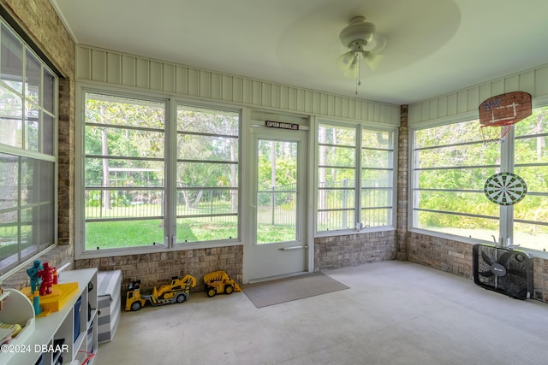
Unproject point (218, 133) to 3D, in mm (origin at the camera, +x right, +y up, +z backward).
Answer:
(-778, 687, -3572)

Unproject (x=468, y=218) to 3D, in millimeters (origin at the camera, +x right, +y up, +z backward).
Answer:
(3083, -569, -4016)

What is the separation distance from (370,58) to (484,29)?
3.72 ft

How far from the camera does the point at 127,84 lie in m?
3.02

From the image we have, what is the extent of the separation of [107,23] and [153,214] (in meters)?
2.09

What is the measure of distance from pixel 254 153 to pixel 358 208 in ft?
7.22

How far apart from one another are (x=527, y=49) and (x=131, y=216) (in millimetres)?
4940

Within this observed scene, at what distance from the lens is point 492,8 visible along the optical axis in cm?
214

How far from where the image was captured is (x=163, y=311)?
2869 millimetres

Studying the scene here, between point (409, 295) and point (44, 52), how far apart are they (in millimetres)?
4689

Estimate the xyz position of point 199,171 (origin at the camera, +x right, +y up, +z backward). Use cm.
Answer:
(-102, 15, -345)

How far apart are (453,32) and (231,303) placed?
12.4 feet

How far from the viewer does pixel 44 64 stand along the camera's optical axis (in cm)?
229

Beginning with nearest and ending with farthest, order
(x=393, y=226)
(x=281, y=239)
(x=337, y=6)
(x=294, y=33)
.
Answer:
(x=337, y=6) → (x=294, y=33) → (x=281, y=239) → (x=393, y=226)

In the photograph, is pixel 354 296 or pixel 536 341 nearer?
pixel 536 341

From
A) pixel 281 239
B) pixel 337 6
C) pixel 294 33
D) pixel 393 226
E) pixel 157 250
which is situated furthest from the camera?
pixel 393 226

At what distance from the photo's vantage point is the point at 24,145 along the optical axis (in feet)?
6.59

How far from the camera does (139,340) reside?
7.67 ft

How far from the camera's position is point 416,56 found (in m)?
2.94

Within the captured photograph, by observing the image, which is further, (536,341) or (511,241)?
(511,241)

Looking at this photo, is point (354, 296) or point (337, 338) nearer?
point (337, 338)

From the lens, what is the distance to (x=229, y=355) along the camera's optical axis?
2158mm

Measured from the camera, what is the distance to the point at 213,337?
241 cm
